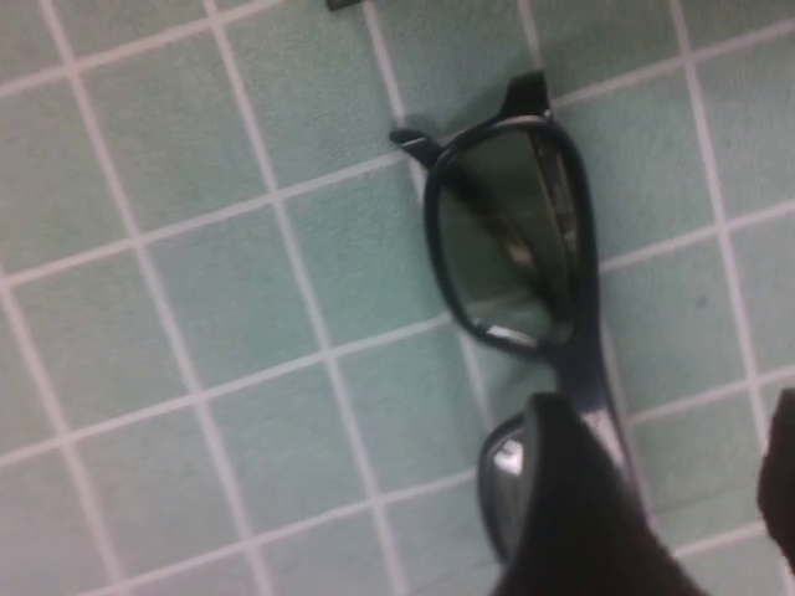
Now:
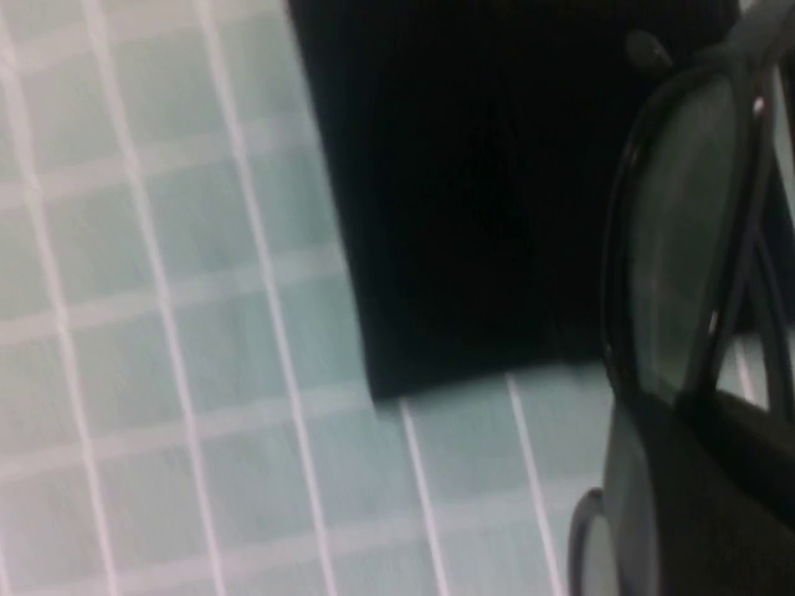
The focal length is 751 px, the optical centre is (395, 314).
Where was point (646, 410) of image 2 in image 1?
on the gripper
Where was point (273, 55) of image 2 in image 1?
out of view
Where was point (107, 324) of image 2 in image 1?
out of view
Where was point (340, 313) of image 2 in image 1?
out of view
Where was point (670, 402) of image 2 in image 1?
on the gripper
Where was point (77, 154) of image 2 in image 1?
out of view
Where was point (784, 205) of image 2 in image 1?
out of view
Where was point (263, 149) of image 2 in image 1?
out of view
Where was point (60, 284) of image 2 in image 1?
out of view
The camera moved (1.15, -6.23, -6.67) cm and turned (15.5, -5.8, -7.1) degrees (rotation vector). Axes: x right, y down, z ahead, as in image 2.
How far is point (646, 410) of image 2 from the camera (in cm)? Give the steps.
Same point in image 1: it moves with the camera, so can't triangulate
Estimated depth ≈ 10.7 cm
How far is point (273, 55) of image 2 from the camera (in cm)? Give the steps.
Same point in image 1: out of view, so can't triangulate
Estimated depth ≈ 30.3 cm
